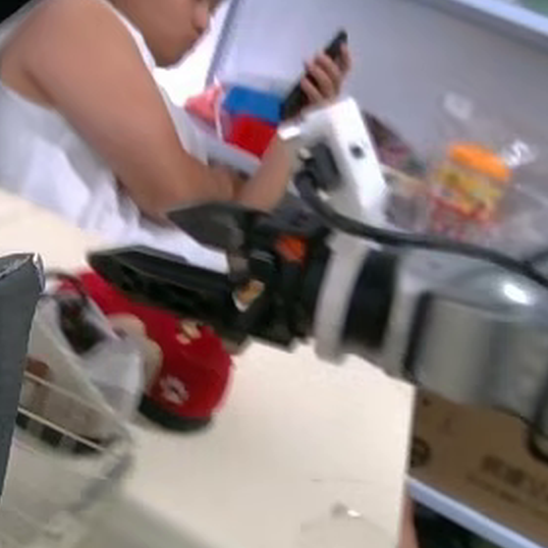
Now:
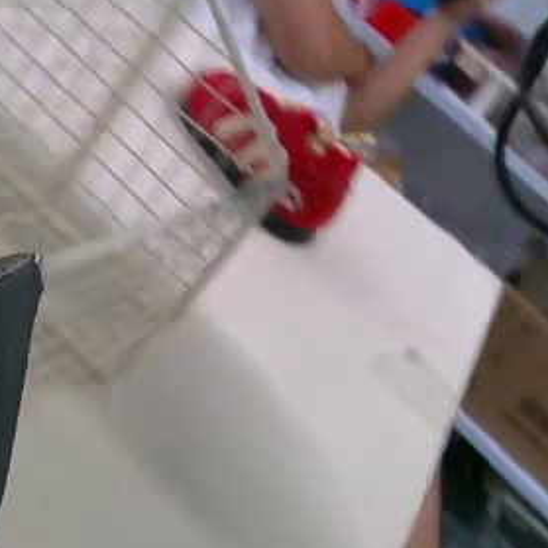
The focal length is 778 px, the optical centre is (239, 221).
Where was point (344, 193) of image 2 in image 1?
[228, 370]
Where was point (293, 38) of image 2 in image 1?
[154, 189]
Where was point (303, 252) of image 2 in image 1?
[204, 437]
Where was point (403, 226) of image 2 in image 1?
[302, 362]
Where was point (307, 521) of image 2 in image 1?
out of view
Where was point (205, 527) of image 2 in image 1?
out of view
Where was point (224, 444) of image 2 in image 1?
out of view
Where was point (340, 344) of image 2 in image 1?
[262, 531]
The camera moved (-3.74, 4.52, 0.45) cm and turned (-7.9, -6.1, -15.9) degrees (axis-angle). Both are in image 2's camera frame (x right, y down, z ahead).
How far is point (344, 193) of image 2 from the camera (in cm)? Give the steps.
Match in image 1: (228, 370)
Lens distortion: small
Without the rotation = (228, 370) rotated by (7.9, 6.1, 15.9) degrees = (284, 265)
Disparity in y = 265 - 193 = 72 px
Pixels from centre = 265 - 221 = 44 px
Depth = (focal length * move down - pixels from centre * move ahead) / disparity = (778 * 4.52 - 44 * 0.45) / 72 = (3516.56 - 19.8) / 72 = 3496.76 / 72 = 48.6 cm
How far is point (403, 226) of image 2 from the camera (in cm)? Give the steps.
Match in image 1: (302, 362)
Lens distortion: small
Without the rotation = (302, 362) rotated by (7.9, 6.1, 15.9) degrees = (357, 279)
Disparity in y = 279 - 226 = 53 px
Pixels from centre = 279 - 221 = 58 px
Depth = (focal length * move down - pixels from centre * move ahead) / disparity = (778 * 4.52 - 58 * 0.45) / 53 = (3516.56 - 26.1) / 53 = 3490.46 / 53 = 65.9 cm
